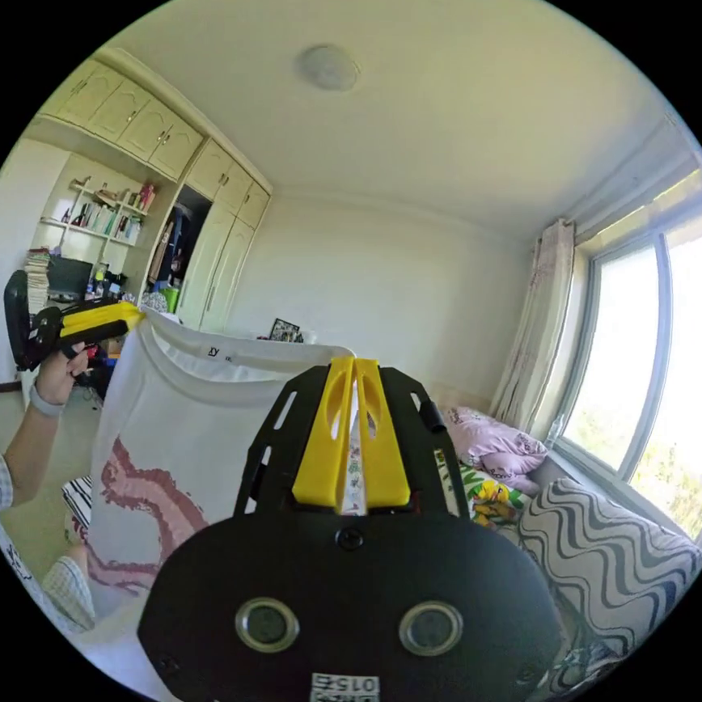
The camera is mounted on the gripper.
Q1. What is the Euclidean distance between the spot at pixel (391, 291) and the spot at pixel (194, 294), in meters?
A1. 2.250

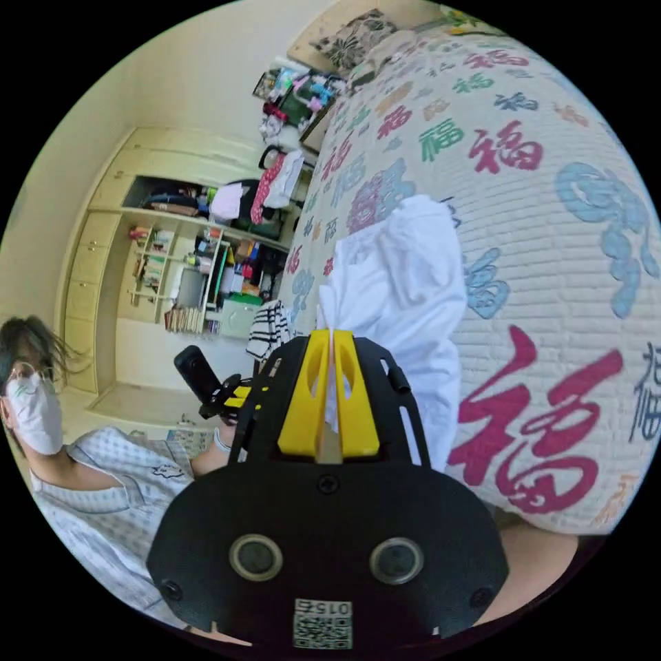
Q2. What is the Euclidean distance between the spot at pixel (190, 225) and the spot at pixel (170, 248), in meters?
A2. 0.484

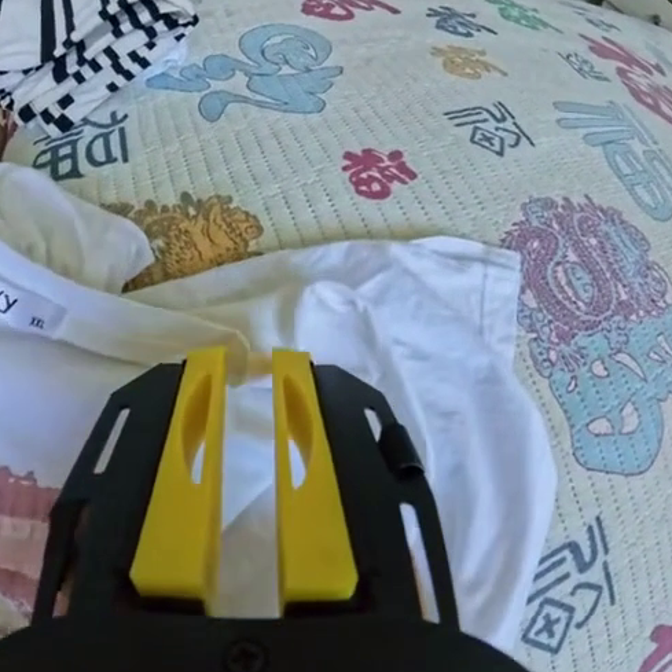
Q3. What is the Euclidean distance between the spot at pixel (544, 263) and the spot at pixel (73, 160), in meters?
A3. 0.362

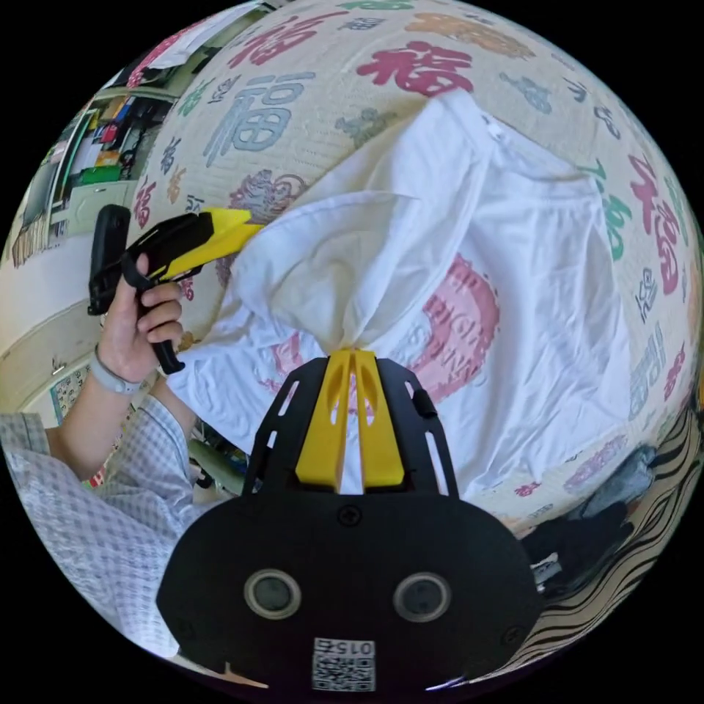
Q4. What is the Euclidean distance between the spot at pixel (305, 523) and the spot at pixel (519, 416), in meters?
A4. 0.157

